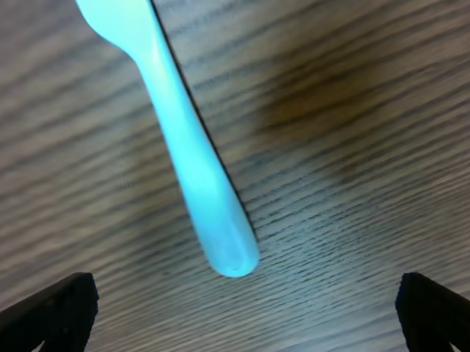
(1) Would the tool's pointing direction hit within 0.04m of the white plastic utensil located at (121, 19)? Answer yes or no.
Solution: no
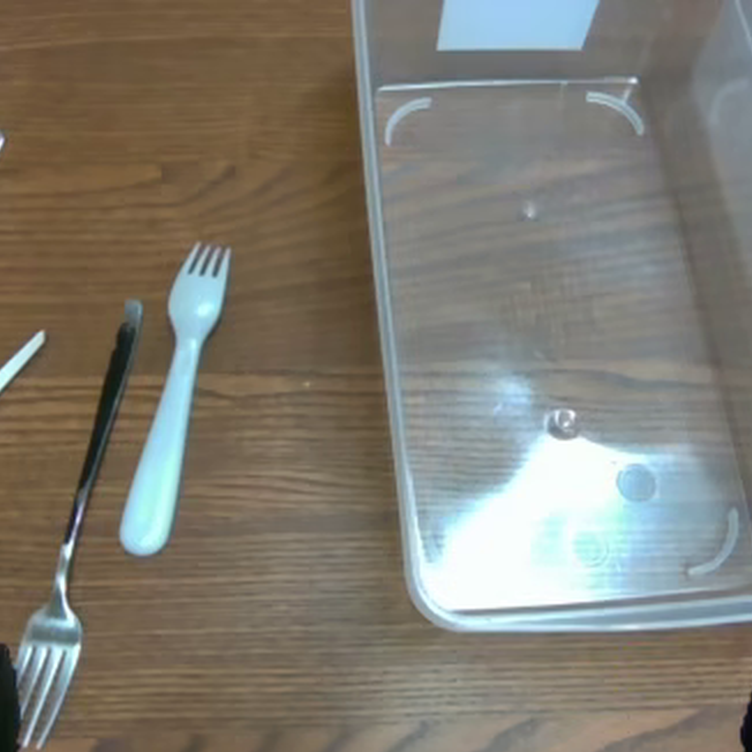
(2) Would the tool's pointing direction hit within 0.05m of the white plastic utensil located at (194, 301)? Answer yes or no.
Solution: no
